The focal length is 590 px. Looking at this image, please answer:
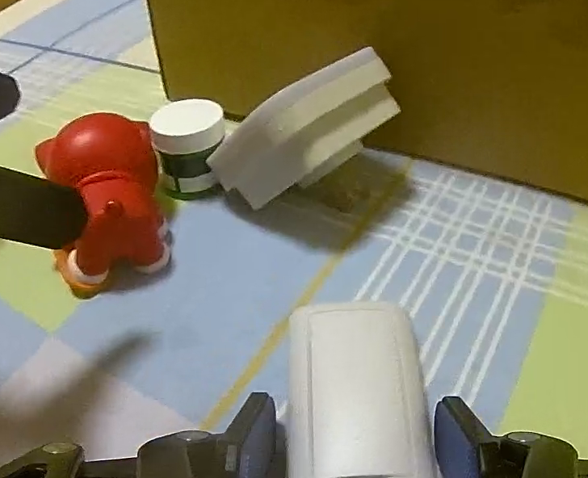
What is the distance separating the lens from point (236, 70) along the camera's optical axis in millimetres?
277

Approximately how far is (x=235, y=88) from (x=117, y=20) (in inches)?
7.79

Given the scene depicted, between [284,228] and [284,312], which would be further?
[284,228]

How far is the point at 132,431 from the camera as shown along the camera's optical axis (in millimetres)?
169

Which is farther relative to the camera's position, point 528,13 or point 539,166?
point 539,166

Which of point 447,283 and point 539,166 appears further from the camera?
point 539,166

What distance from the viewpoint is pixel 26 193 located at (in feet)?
0.493

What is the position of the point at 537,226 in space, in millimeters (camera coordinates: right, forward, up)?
(95, 224, 5)

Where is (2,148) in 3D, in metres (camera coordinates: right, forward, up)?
(-0.159, 0.299, 0.050)

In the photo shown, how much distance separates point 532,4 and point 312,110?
87mm

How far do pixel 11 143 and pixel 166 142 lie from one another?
0.124 meters

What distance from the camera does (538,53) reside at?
200mm

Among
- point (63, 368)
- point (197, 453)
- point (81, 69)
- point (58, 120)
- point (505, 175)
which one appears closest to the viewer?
point (197, 453)

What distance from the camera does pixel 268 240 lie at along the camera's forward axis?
230 mm

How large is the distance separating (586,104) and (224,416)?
0.552 ft

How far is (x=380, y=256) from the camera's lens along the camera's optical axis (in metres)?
0.218

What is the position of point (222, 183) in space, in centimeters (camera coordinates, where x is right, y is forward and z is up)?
(-2.8, 23.5, 2.2)

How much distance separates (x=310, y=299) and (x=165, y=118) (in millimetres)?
100

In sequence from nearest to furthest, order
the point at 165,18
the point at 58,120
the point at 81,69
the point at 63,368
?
the point at 63,368 → the point at 165,18 → the point at 58,120 → the point at 81,69

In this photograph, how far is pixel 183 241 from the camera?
0.233m

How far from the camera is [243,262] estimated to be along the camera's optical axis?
22.1 cm

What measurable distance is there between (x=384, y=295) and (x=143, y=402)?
87mm

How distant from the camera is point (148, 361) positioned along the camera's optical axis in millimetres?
189
